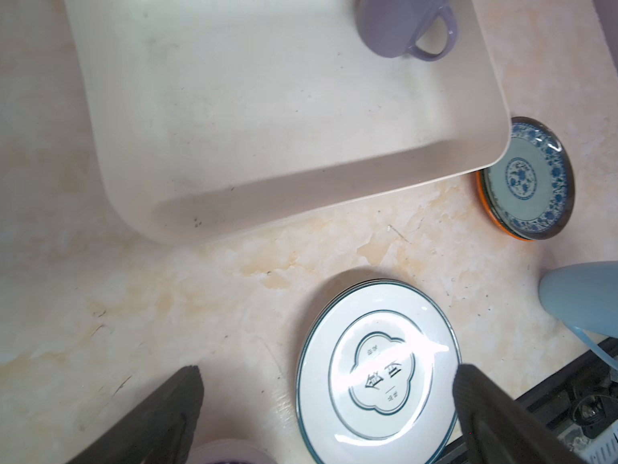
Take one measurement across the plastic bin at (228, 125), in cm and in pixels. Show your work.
Physical size ≈ 36.3 cm
Edge pixels: (91, 121), (511, 121)
Size in the image = 511 - 91 = 420 px
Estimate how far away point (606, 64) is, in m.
0.470
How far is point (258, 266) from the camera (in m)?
0.267
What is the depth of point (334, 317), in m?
0.263
